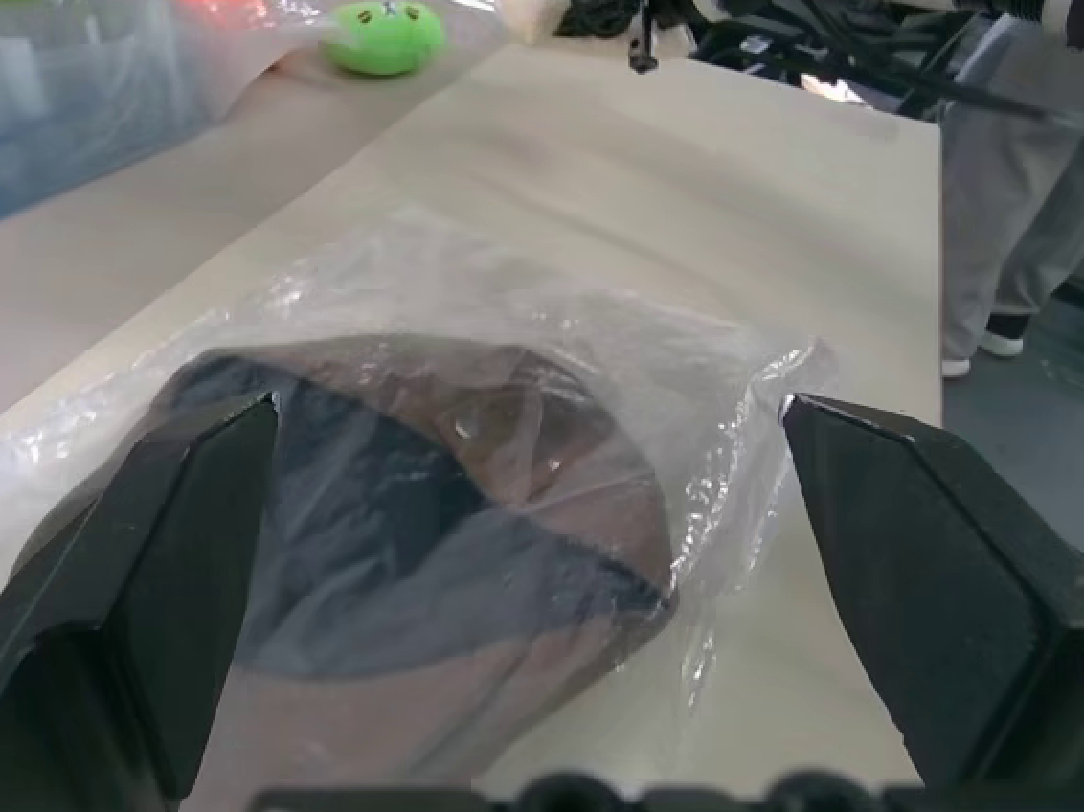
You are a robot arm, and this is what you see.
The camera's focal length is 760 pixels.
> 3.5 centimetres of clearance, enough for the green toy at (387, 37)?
No
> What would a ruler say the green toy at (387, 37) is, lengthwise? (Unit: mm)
About 92 millimetres
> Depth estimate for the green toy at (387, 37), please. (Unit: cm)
About 56.8 centimetres
